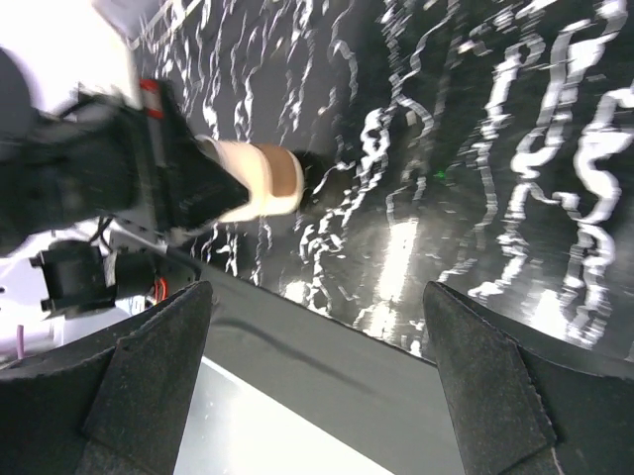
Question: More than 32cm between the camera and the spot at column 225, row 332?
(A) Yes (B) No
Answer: (A) Yes

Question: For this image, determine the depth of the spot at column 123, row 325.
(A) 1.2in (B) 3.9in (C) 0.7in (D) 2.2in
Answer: (B) 3.9in

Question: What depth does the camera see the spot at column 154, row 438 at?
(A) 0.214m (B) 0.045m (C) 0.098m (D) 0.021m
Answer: (C) 0.098m

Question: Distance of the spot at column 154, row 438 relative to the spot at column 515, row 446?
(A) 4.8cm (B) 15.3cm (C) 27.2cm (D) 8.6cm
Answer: (D) 8.6cm

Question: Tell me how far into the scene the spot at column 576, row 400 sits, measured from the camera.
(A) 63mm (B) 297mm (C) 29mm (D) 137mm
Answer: (A) 63mm

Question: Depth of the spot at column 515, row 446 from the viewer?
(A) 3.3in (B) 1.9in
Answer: (A) 3.3in

